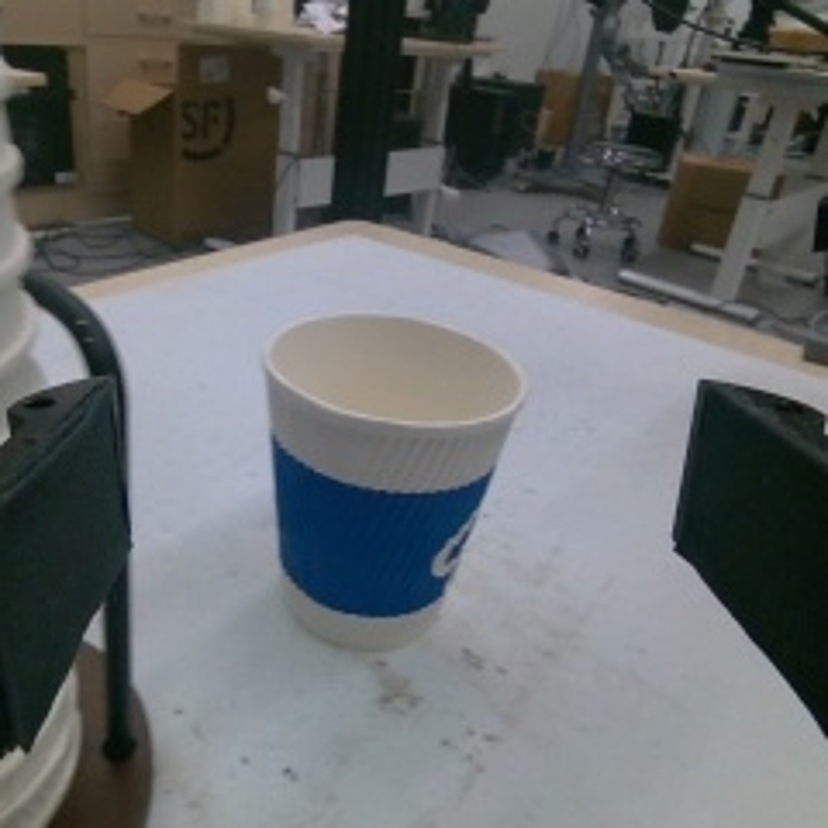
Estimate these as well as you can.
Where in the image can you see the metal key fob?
Not in this picture.
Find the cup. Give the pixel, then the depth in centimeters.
(388, 470), 20 centimetres
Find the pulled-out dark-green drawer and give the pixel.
No pulled-out dark-green drawer in this image.
